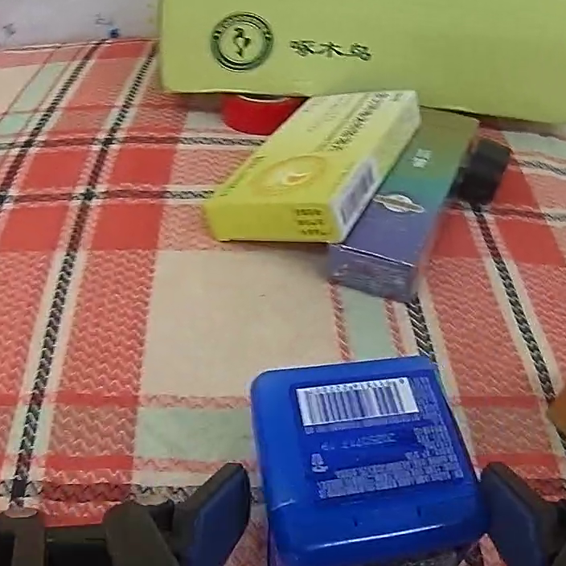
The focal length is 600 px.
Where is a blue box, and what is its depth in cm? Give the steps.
Position in the image: (366, 469)
Endpoints: (262, 495), (473, 470)
Apparent size = √((473 − 262)² + (495 − 470)²) = 212 px
Actual size ≈ 5.1 cm
Distance from the camera = focal length × actual size / apparent size = 600 × 5.1 / 212 = 14.4 cm
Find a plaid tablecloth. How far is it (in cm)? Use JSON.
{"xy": [52, 268], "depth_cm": 24.2}
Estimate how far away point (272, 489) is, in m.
0.133
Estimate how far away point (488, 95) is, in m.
0.346
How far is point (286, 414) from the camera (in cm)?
14.5
